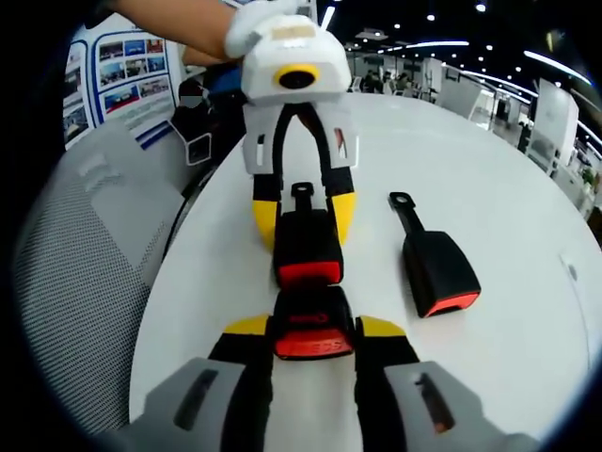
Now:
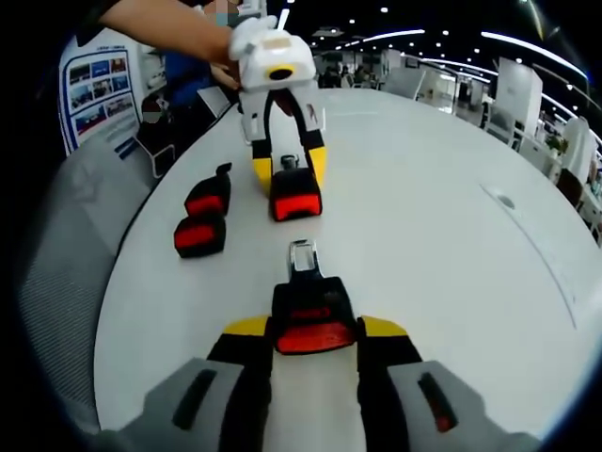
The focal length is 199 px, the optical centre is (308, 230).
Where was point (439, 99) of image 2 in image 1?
[477, 114]
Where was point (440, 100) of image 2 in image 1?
[478, 115]
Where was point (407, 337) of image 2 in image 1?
on the gripper
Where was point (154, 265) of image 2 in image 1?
hidden
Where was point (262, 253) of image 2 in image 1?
hidden
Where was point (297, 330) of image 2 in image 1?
moved
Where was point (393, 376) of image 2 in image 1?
on the gripper
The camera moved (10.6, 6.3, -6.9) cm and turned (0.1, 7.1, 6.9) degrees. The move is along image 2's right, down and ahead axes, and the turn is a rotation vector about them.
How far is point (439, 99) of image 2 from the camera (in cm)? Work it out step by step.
In image 1: (477, 114)
Lens distortion: too large to triangulate
Depth by eye ≈ 375.9 cm
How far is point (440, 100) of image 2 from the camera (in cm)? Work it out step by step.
In image 1: (478, 115)
Lens distortion: too large to triangulate
Depth by eye ≈ 375.4 cm
